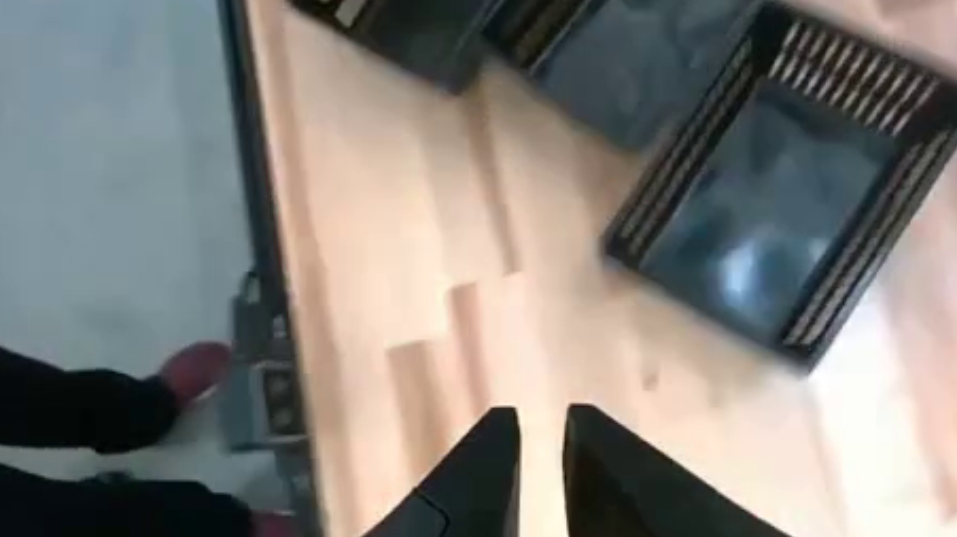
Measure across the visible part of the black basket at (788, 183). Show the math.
Real size ≈ 16.9 cm
Opposite edges: (703, 311), (875, 46)
Apparent size = √((875 - 703)² + (311 - 46)²) = 316 px
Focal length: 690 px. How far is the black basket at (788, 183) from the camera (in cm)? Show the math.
Depth = focal length × real size / apparent size = 690 × 16.9 / 316 = 36.9 cm
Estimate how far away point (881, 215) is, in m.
0.350
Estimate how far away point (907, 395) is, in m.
0.337
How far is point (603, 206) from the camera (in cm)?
38.6
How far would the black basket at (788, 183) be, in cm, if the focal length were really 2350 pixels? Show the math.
Depth = focal length × real size / apparent size = 2350 × 16.9 / 316 = 125.7 cm
